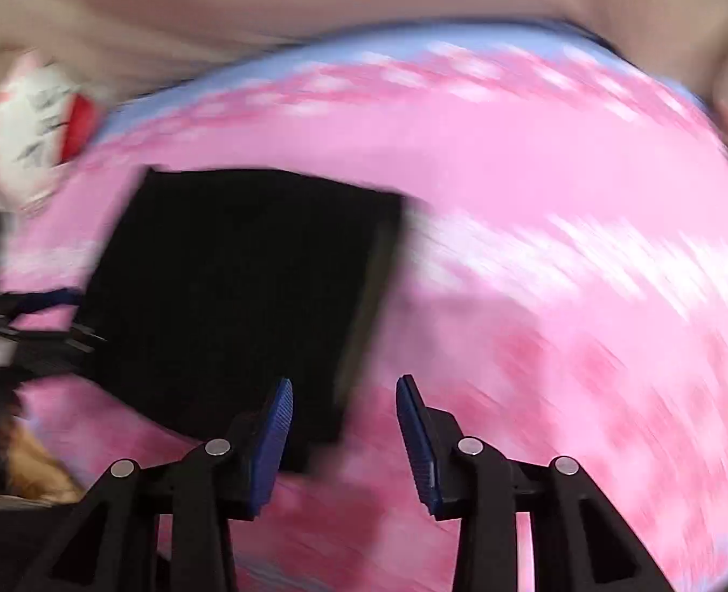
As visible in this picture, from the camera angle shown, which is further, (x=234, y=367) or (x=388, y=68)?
(x=388, y=68)

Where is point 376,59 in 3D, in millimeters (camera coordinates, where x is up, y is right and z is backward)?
(301, 22, -345)

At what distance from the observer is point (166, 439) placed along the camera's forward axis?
0.19 metres

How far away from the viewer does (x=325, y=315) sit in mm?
192

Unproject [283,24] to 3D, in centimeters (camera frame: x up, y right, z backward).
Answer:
(41.1, -11.3, -36.4)

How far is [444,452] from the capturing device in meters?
0.08

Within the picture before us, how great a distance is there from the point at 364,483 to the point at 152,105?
0.71m

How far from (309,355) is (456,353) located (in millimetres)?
84

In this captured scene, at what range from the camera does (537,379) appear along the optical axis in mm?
164

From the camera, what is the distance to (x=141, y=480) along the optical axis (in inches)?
2.34

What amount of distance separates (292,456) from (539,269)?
0.19 meters

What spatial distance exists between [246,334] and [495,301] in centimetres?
15.2

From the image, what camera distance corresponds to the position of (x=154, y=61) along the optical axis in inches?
16.55

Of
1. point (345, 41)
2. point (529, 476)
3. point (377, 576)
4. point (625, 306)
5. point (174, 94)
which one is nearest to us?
point (529, 476)

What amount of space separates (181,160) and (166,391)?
0.972 feet

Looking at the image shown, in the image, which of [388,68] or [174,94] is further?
[174,94]

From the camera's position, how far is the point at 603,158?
0.22m

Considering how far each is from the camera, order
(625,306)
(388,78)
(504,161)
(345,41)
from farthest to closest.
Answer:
(345,41) → (388,78) → (504,161) → (625,306)

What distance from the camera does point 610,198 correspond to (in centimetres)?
20.0

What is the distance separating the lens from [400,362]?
0.19 metres

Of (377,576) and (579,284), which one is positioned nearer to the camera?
(377,576)

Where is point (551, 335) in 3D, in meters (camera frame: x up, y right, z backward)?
(-0.023, 0.111, -0.173)

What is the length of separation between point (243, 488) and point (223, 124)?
42.4cm
